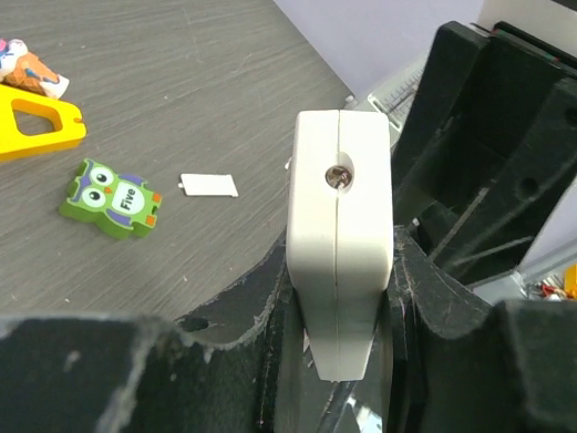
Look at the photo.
- gripper opening for the green owl: 0.050 m
- the green owl z-depth: 0.385 m
